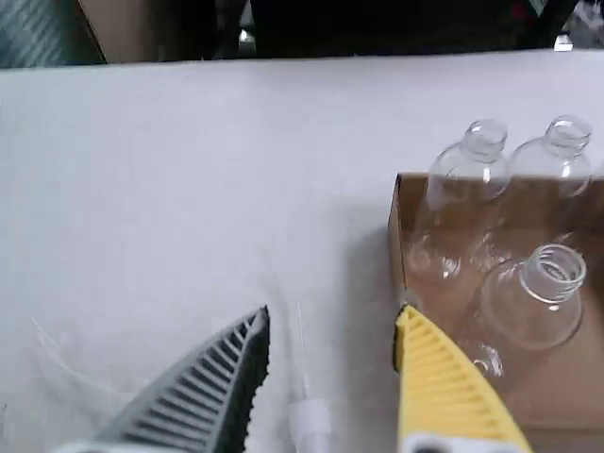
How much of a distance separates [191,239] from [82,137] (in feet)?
0.571

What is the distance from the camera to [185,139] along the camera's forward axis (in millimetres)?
411

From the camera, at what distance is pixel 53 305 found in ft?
1.069

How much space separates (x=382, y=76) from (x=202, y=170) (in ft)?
0.677

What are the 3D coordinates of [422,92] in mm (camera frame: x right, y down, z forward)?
(119, -134, 421)

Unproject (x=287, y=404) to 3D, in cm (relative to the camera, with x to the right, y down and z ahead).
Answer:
(-0.9, 11.4, 27.8)

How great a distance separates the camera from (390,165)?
378 mm

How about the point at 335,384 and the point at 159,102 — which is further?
the point at 159,102

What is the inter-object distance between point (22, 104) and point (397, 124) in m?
0.392

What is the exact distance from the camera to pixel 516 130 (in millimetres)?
385

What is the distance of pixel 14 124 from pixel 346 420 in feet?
1.406

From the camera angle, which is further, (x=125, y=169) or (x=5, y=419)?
(x=125, y=169)

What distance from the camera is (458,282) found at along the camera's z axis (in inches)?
12.67

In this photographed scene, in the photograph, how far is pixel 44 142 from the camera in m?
0.421

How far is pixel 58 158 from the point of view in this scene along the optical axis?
410 mm

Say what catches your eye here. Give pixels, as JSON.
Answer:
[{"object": "box", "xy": [405, 237]}]

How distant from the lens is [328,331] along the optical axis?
0.303 m

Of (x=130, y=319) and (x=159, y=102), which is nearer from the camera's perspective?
(x=130, y=319)
